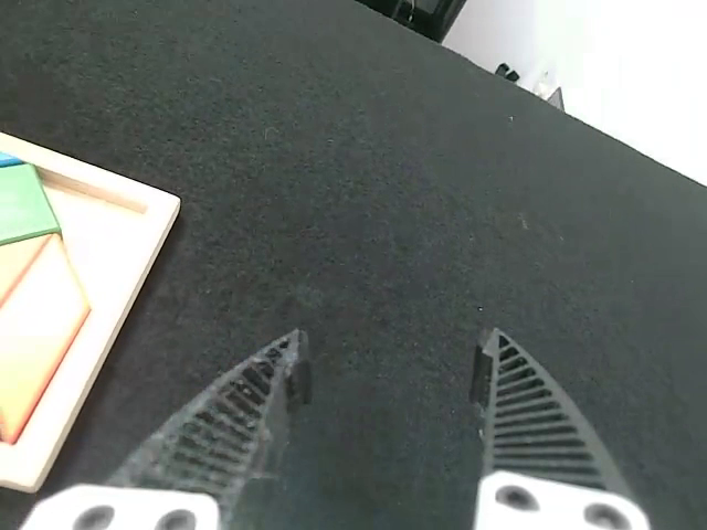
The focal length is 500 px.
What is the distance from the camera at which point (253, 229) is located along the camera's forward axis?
0.719 feet

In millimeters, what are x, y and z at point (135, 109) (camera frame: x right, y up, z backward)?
(-98, 70, -233)

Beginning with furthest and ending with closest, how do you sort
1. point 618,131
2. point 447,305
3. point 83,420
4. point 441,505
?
point 618,131 → point 447,305 → point 441,505 → point 83,420

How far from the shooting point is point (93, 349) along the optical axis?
17.0 cm

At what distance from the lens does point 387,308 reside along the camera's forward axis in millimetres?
220

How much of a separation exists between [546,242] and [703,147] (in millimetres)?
436

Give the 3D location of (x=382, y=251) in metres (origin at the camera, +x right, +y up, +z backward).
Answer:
(0.017, 0.004, -0.237)

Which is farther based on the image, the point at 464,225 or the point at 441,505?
the point at 464,225

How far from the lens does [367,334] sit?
0.210 metres

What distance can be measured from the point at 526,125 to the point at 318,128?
0.156 meters

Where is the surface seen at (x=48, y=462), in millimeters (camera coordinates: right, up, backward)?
(-90, -61, -150)

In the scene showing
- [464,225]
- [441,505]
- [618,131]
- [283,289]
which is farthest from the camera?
[618,131]

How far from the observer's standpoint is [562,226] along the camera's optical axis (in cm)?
29.2

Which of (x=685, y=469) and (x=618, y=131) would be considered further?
(x=618, y=131)

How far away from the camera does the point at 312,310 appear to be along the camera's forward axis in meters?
0.207

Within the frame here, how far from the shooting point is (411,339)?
21.6cm

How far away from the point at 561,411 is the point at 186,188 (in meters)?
0.176

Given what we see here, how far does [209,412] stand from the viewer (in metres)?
0.100

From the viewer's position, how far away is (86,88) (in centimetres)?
23.0

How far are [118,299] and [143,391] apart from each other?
0.035 m

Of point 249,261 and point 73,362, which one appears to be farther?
point 249,261

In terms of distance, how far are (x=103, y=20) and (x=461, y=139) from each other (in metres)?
0.206

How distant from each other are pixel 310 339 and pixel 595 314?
157 millimetres
